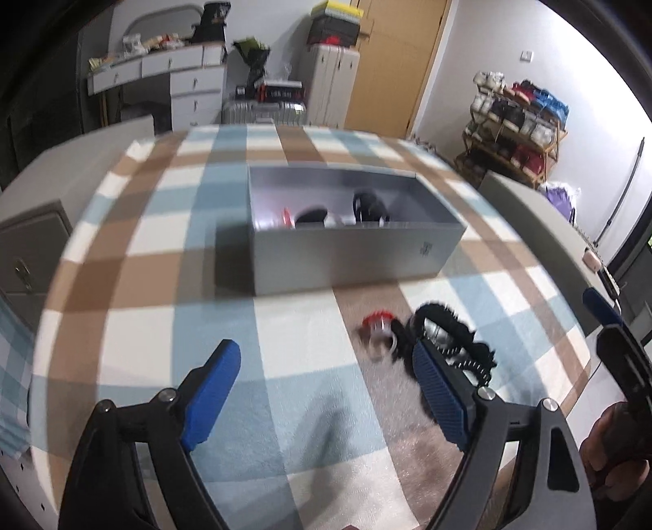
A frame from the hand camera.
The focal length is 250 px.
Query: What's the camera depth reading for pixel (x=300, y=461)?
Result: 11.6 centimetres
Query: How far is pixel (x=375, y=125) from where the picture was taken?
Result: 202.1 centimetres
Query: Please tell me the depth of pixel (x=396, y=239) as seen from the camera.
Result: 18.1 centimetres
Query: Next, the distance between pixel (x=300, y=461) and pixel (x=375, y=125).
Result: 250.2 centimetres
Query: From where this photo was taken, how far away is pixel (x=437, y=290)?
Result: 22.8 centimetres
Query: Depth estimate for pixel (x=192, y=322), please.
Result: 16.1 centimetres
